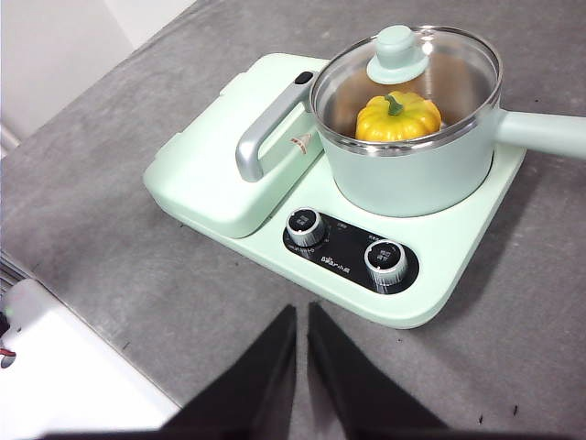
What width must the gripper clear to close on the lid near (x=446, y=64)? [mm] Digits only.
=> 102
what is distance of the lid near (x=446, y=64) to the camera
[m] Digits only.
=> 0.359
